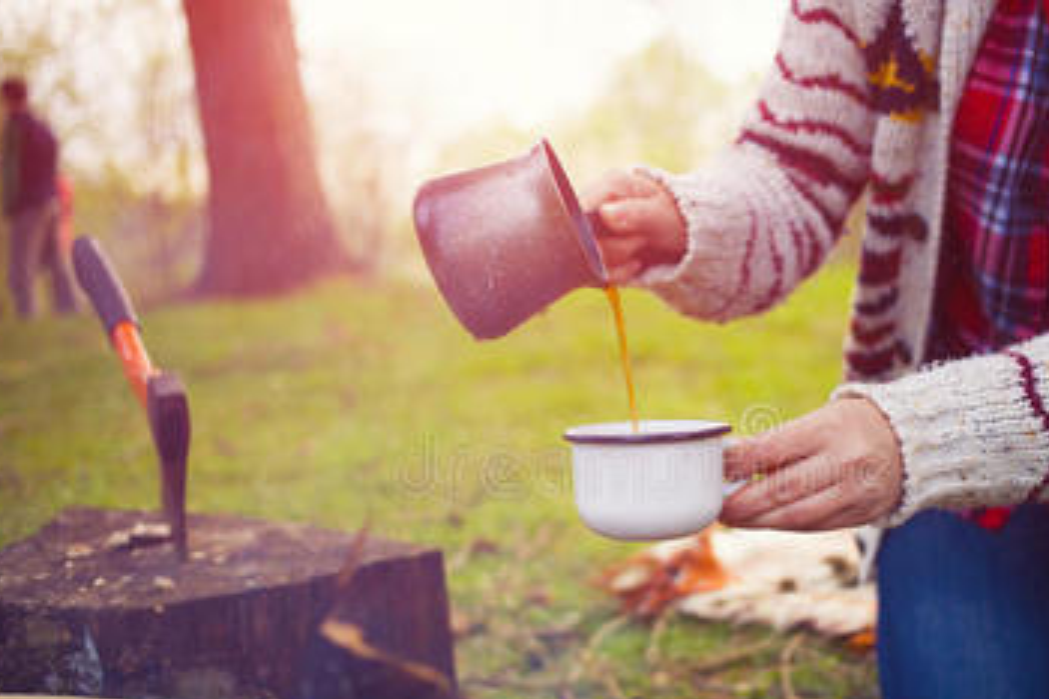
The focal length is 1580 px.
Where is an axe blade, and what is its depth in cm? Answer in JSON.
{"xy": [172, 451], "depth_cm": 116.3}
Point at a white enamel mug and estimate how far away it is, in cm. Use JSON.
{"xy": [648, 478], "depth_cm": 94.6}
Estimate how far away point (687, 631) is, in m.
1.654
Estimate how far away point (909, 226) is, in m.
1.230
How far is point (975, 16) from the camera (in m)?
1.134
